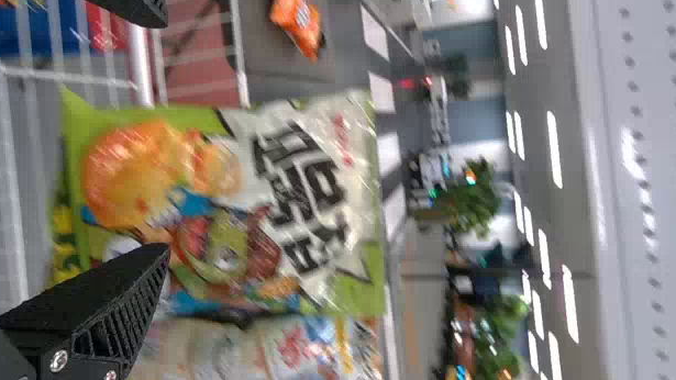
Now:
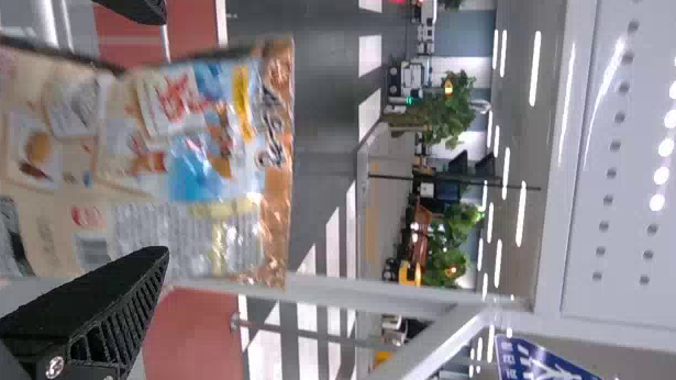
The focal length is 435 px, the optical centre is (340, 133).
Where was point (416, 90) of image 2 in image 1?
[437, 181]
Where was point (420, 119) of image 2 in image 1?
[446, 210]
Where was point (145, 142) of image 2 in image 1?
out of view
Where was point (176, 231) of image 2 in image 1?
out of view
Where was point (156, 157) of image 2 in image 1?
out of view
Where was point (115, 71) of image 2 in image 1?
[242, 326]
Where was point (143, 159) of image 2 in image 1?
out of view
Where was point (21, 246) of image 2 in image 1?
out of view
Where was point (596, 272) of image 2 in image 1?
out of view
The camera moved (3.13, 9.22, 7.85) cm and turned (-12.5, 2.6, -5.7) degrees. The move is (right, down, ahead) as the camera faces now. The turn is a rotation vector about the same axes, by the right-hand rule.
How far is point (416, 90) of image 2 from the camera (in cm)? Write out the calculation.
Match in image 1: (437, 181)
Lens distortion: small
With the camera's turn undone = (437, 181) rotated by (12.5, -2.6, 5.7) degrees = (416, 94)
Shift in y = 94 - 90 = 4 px, too small to triangulate
Depth ~ 854.8 cm
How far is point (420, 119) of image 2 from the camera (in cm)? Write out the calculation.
Match in image 1: (446, 210)
Lens distortion: small
With the camera's turn undone = (446, 210) rotated by (12.5, -2.6, 5.7) degrees = (420, 123)
Shift in y = 123 - 119 = 4 px, too small to triangulate
Depth ~ 816.5 cm
